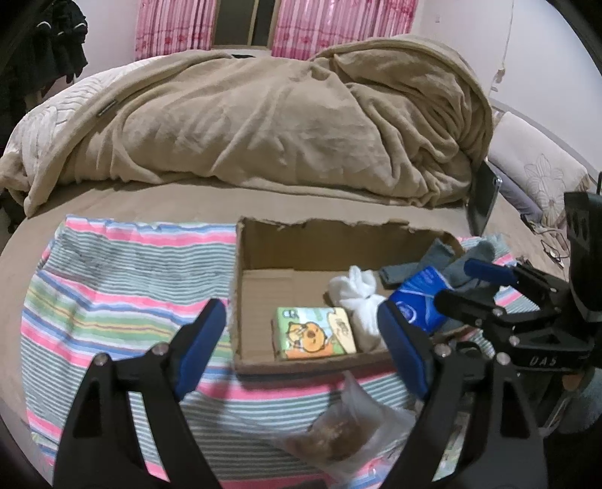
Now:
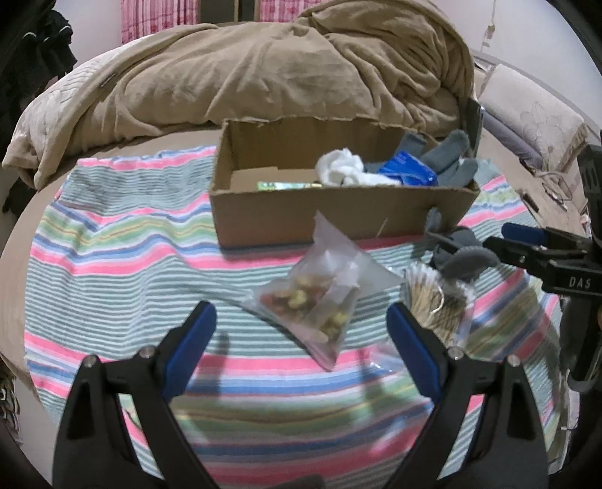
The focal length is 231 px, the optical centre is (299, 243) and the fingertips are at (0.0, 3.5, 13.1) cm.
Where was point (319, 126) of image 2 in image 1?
[346, 230]
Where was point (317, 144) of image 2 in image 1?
[340, 245]
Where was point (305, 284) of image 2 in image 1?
[328, 437]
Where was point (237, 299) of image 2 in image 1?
[258, 433]
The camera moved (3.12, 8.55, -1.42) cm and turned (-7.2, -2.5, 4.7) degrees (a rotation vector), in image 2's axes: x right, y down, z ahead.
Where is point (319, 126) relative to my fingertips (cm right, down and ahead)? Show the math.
Same point in image 1: (346, 230)
Lens distortion: too large to triangulate
Estimated depth ≈ 23.2 cm
Right of the camera ≈ 2.2 cm
Down from the camera ≈ -13.0 cm
Offset = (right, down, depth) − fingertips = (2.2, -13.0, 23.2) − (0.0, 3.5, 13.1) = (2.2, -16.5, 10.1) cm
Between the fingers? no
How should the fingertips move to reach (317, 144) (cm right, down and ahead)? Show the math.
Same point in image 1: (340, 245)
Lens distortion: too large to triangulate
Estimated depth ≈ 24.8 cm
Right of the camera ≈ 2.1 cm
Down from the camera ≈ -11.4 cm
Offset = (right, down, depth) − fingertips = (2.1, -11.4, 24.8) − (0.0, 3.5, 13.1) = (2.1, -14.9, 11.7) cm
Between the fingers? no
